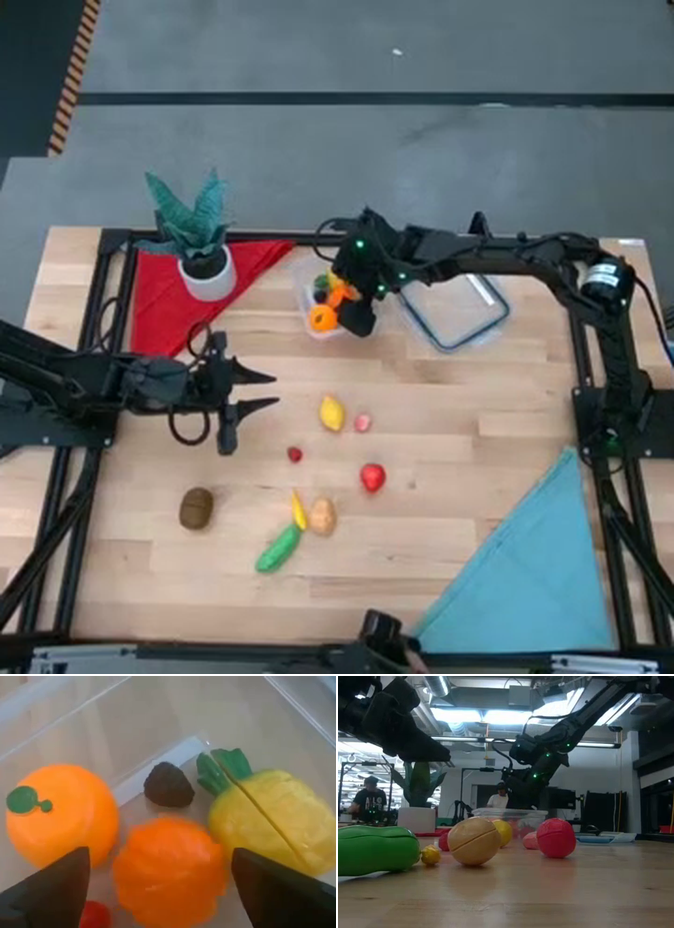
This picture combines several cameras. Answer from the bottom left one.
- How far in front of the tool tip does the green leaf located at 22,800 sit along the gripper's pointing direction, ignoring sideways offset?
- 1.0 centimetres
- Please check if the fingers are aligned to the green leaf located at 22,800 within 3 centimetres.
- No
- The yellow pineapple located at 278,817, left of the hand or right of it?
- Right
